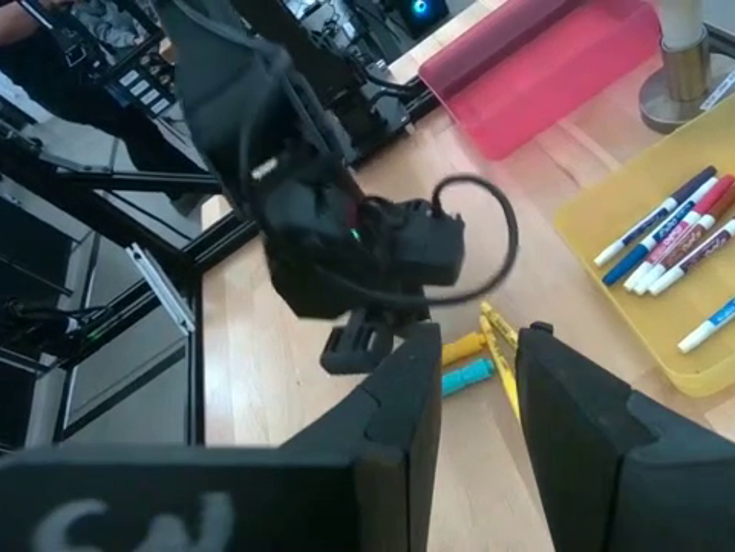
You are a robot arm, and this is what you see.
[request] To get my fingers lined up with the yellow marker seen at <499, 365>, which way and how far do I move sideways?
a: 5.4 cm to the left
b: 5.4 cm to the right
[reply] b
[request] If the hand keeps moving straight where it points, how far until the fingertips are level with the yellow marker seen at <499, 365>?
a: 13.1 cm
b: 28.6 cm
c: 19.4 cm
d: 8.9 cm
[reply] b
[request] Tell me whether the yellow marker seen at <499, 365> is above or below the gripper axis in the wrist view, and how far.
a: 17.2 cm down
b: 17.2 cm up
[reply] a
